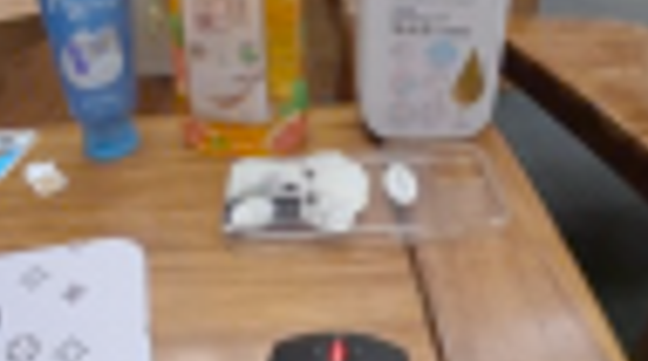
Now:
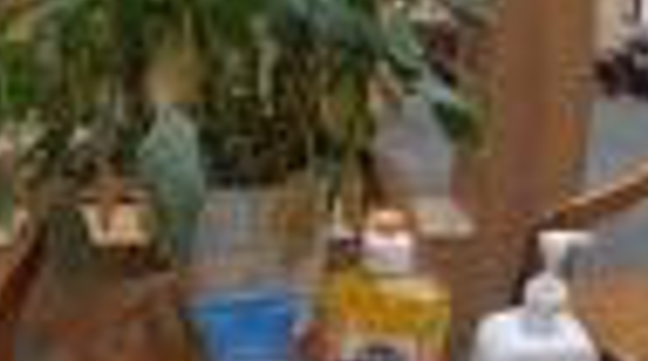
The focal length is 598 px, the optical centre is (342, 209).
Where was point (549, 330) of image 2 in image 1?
out of view
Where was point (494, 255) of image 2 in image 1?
hidden
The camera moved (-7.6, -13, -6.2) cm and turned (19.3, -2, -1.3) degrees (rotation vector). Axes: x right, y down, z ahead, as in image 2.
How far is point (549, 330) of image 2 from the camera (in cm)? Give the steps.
Same point in image 1: out of view, so can't triangulate
Depth ≈ 40.0 cm
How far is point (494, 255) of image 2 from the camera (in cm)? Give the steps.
Same point in image 1: hidden, so can't triangulate
Depth ≈ 156.6 cm
